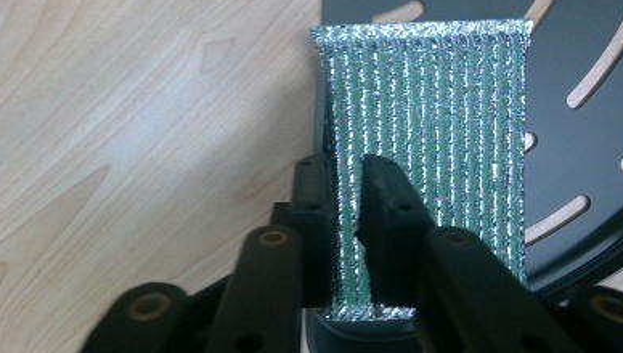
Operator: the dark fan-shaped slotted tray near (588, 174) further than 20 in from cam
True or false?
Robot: false
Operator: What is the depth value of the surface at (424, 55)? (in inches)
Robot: It's 5.2 in away.
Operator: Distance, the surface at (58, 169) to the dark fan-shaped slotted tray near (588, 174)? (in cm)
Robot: My estimate is 25.5 cm.
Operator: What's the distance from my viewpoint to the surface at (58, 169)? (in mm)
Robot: 167 mm, roughly.
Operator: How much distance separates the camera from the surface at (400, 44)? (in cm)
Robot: 13.3 cm or so.
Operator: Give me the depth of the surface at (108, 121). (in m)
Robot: Somewhere near 0.165 m.
